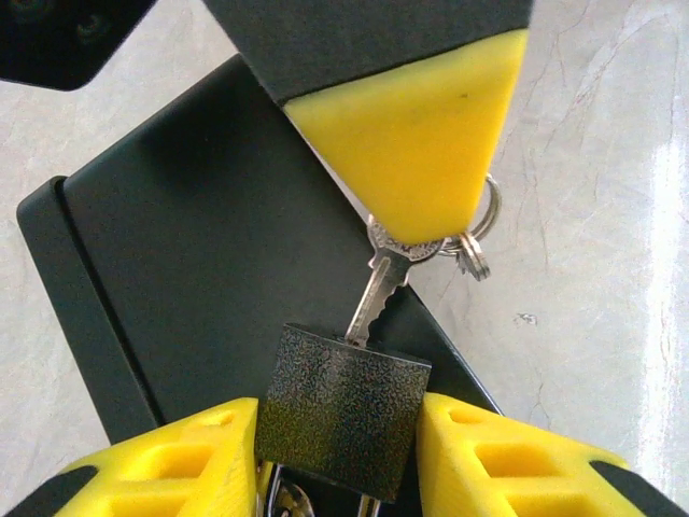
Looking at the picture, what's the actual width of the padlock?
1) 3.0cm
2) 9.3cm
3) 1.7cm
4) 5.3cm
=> 1)
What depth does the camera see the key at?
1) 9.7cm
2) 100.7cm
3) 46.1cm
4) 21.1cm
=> 1)
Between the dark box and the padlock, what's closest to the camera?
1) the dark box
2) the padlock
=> 2)
